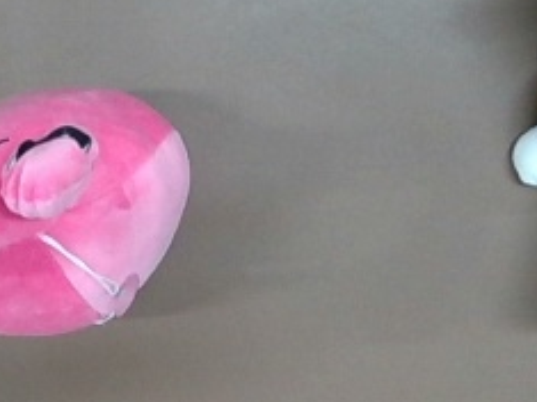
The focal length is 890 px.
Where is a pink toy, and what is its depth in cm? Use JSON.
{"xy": [33, 215], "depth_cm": 43.8}
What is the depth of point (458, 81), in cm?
60.0
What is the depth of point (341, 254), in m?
0.629
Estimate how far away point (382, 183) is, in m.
0.617
